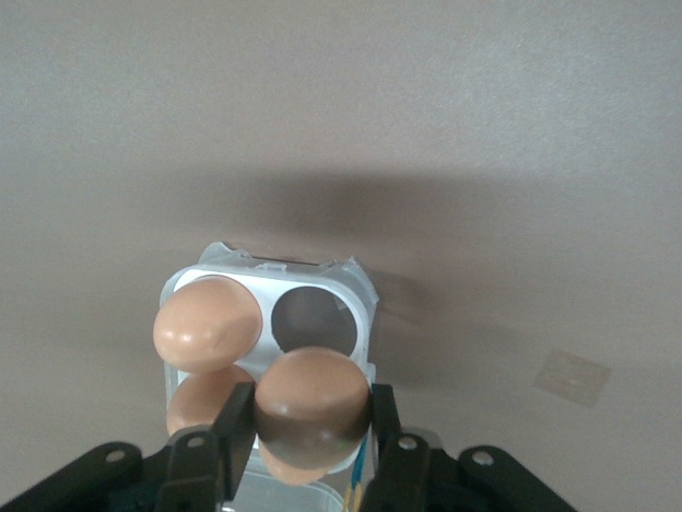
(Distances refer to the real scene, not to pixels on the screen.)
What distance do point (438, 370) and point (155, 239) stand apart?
17.0 centimetres

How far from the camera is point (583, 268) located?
191 mm

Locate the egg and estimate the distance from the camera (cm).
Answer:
(309,414), 13.7 cm

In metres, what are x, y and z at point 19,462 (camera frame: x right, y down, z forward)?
(-0.235, 0.150, 0.308)

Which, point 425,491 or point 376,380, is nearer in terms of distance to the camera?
point 425,491

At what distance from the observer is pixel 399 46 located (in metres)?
0.185

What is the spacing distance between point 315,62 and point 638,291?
18.0 cm

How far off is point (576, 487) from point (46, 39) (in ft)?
1.191

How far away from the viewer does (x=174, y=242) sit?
23.4cm

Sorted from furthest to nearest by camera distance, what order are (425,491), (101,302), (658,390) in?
(101,302)
(658,390)
(425,491)

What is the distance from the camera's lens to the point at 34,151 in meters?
0.240

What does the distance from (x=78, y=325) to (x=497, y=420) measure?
254 mm

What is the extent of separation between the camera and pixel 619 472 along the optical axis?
0.210 metres

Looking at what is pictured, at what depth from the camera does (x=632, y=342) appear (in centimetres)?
19.4

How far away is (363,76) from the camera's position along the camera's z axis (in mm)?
192

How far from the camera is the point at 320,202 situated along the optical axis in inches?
8.28

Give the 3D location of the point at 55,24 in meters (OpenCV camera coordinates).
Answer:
(-0.149, -0.120, 0.219)

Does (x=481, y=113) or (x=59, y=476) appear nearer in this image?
(x=59, y=476)
